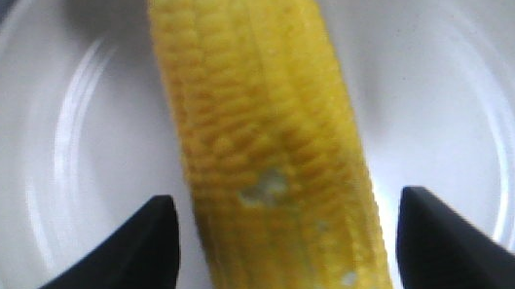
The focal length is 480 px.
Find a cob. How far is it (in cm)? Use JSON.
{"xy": [276, 176], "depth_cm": 10.0}
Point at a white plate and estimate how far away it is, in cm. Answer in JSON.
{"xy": [476, 68], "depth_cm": 14.3}
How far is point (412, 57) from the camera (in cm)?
14.7
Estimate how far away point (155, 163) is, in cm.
16.2
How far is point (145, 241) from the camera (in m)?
0.10
